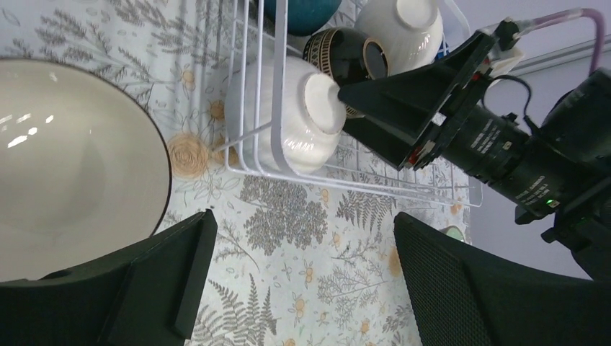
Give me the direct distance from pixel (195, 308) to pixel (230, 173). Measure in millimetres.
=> 183
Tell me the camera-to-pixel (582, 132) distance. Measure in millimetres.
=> 228
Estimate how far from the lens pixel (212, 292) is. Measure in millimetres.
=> 269
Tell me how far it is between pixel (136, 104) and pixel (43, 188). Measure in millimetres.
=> 85
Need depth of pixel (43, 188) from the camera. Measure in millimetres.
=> 195
